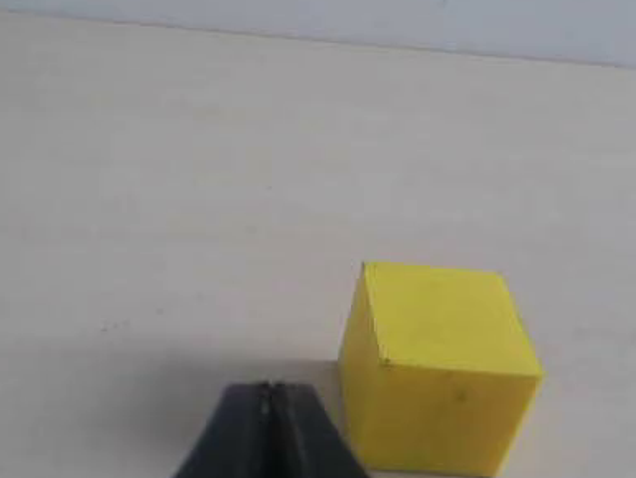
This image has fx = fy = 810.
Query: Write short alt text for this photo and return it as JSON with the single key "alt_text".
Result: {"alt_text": "A yellow cube on a pale surface, with dark gripper fingertips at the bottom edge."}
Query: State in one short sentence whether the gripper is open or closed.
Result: The gripper looks closed, with its fingertips together.
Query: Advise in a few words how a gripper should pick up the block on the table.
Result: Grip two opposite sides squarely.
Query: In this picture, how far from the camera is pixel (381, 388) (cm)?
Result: 30.3
